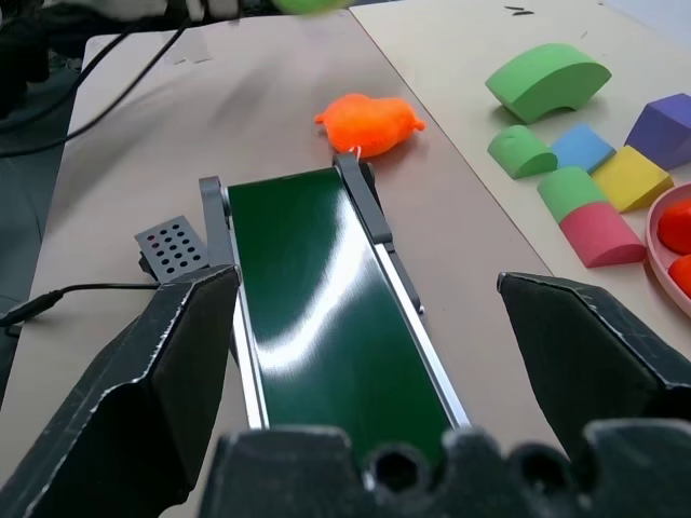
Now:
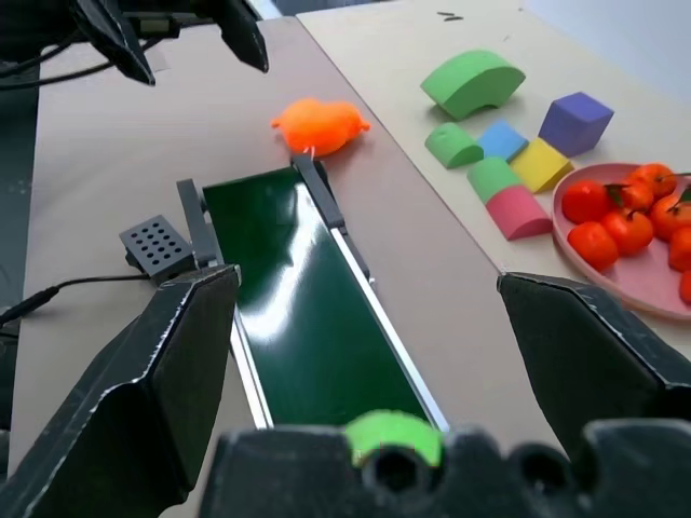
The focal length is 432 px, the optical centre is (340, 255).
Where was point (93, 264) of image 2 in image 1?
[106, 267]
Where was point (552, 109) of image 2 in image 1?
[645, 113]
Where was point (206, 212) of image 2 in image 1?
[230, 215]
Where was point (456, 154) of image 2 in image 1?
[525, 163]
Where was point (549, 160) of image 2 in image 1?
[641, 173]
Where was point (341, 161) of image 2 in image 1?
[391, 165]
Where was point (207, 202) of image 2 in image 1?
[231, 204]
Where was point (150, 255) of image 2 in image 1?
[166, 261]
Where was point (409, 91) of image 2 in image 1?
[472, 89]
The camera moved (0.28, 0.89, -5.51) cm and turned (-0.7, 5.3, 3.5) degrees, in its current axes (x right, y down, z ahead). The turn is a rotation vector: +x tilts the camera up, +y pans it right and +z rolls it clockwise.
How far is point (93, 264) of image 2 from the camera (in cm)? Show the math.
Match in image 1: (106, 267)
Lens distortion: small
Corrected for the turn = (106, 267) rotated by (0.7, -5.3, -3.5) degrees = (53, 279)
Parallax in x = 53 − 93 = -40 px
Pixels from centre = 53 − 340 = -287 px
Depth = (focal length × move right − pixels from centre × move ahead) ÷ parallax = (432 × 0.28 − (-287) × (-5.51)) ÷ (-40) = (120.96 − 1581.37) ÷ (-40) = -1460.41 ÷ (-40) = 36.5 cm
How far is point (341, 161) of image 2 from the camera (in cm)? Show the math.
Match in image 1: (391, 165)
Lens distortion: small
Corrected for the turn = (391, 165) rotated by (0.7, -5.3, -3.5) degrees = (345, 158)
Parallax in x = 345 − 341 = 4 px, too small to triangulate
Depth ≈ 47.0 cm
